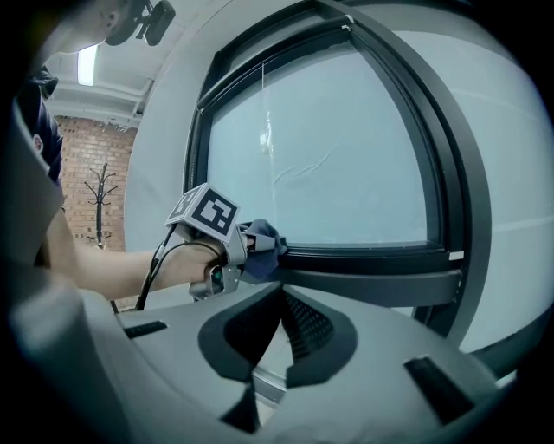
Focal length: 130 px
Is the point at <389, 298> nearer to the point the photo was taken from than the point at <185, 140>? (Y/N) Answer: Y
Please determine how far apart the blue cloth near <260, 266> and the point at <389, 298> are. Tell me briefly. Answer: roughly 25.4 cm
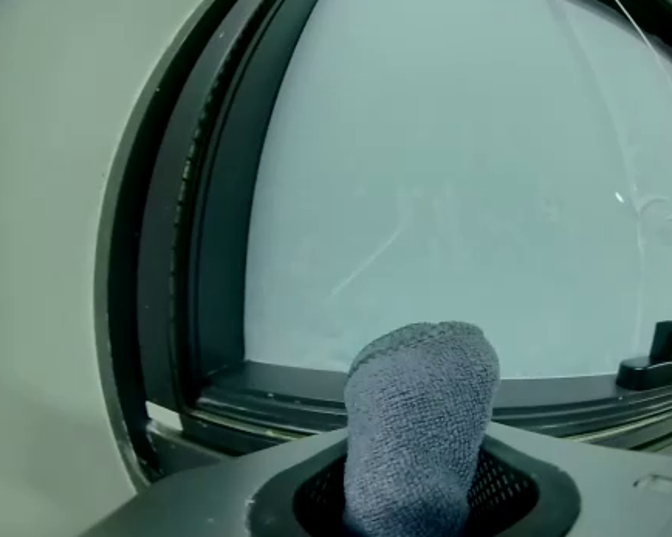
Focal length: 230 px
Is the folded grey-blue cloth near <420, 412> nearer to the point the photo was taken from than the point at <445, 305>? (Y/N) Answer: Y
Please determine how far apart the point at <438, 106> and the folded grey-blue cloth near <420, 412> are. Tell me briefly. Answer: roughly 24.2 cm
